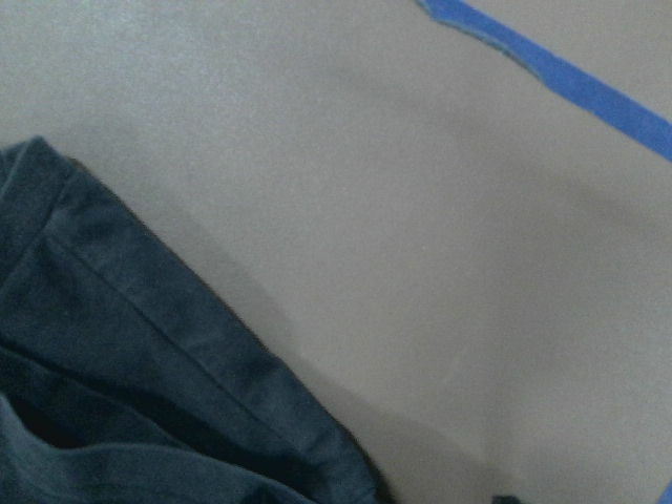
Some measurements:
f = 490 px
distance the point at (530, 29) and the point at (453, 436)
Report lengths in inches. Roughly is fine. 5 inches
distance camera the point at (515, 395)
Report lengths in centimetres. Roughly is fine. 15 centimetres
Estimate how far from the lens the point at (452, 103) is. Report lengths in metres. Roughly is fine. 0.15 metres
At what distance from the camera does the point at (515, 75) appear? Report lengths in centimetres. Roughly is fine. 15 centimetres
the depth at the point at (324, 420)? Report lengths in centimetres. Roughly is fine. 15 centimetres
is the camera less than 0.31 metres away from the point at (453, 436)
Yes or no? yes
